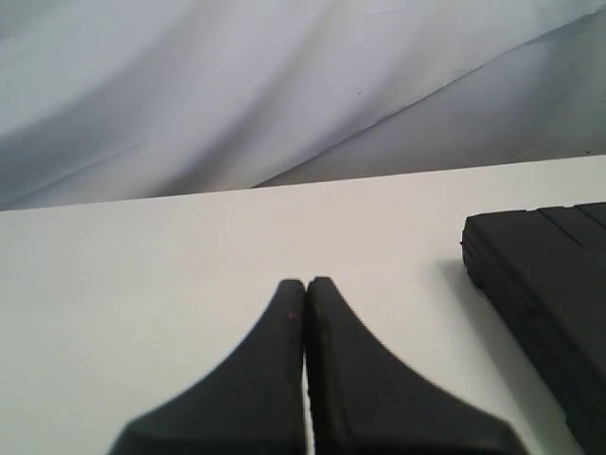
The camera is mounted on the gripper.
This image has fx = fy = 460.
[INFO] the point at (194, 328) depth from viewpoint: 0.43 m
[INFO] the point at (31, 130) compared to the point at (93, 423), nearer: the point at (93, 423)
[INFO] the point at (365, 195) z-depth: 0.65 m
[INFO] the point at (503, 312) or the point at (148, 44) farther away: the point at (148, 44)
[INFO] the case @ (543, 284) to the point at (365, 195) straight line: 0.32 m
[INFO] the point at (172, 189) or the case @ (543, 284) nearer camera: the case @ (543, 284)
